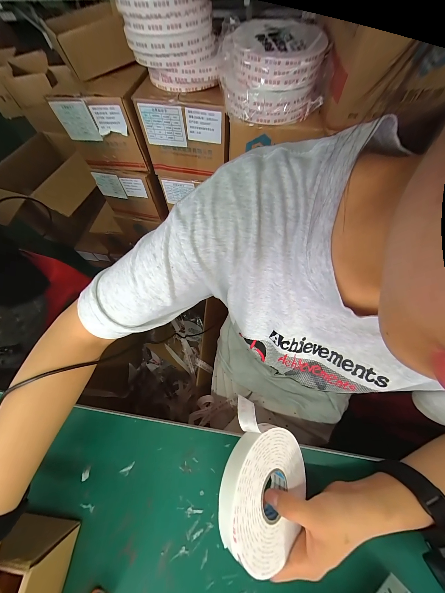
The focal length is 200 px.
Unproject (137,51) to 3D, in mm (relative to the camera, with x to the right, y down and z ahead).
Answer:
(-158, -457, 381)

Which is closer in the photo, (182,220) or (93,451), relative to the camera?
(182,220)

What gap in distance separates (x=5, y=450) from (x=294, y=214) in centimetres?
33.6

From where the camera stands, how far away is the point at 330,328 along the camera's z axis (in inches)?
9.28

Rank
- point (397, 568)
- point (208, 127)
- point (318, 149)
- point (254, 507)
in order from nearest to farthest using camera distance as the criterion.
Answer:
point (318, 149) < point (254, 507) < point (397, 568) < point (208, 127)

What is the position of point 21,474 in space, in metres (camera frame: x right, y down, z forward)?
(-0.190, 0.169, 0.194)

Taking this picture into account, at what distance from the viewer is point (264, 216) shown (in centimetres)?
16.8

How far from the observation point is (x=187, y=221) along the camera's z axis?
175mm

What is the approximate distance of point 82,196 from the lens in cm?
103.8

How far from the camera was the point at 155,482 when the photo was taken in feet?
0.868

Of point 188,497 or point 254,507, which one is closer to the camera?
point 254,507

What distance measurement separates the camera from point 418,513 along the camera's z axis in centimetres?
20.6

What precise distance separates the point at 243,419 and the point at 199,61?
0.623 m

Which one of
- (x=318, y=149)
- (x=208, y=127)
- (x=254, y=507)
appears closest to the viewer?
(x=318, y=149)

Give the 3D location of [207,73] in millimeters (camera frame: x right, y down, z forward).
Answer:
(-30, -437, 402)

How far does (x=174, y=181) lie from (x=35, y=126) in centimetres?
221.2

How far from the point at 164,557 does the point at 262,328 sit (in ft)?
0.933

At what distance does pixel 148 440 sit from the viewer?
28.3 centimetres

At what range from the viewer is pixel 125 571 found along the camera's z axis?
23.2 centimetres

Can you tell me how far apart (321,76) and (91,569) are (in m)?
0.784

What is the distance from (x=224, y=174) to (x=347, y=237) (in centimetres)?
11.1

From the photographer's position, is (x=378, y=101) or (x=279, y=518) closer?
(x=279, y=518)

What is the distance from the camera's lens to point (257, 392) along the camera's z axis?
1.532ft
